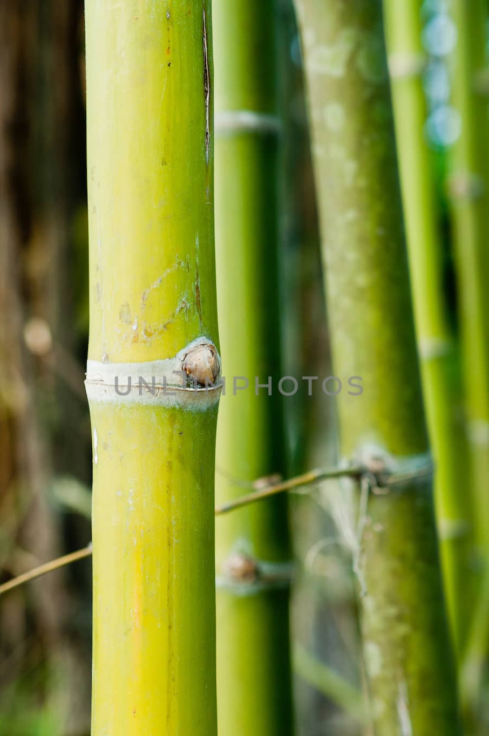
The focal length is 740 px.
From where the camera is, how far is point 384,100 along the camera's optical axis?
38 centimetres

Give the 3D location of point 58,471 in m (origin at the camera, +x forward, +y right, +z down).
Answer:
(0.90, -0.23, 0.13)

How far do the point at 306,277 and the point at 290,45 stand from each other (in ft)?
1.07

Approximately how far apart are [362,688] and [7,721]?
1.56 ft

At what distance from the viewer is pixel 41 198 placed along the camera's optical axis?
3.04ft

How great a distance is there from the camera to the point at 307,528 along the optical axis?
1107 millimetres

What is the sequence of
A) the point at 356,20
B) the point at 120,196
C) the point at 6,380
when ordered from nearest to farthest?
the point at 120,196
the point at 356,20
the point at 6,380

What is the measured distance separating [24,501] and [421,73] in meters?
0.65

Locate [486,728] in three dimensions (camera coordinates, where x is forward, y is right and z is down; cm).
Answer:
(74, 24, 36)

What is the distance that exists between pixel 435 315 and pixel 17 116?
576mm

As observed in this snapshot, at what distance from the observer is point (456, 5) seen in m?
0.75

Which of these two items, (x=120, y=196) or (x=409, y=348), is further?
(x=409, y=348)

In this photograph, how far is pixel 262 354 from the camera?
41 cm

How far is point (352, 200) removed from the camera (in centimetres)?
38

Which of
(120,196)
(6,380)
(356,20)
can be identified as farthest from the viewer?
(6,380)

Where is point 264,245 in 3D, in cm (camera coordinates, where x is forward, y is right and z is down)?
(41, 1, -7)

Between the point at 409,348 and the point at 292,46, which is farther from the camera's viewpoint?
the point at 292,46

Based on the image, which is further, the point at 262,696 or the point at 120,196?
the point at 262,696

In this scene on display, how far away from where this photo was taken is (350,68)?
1.22ft

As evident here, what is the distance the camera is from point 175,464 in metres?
0.24

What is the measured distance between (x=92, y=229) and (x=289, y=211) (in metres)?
0.82

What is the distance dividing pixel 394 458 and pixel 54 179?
70 centimetres

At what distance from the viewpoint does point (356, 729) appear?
3.68 ft
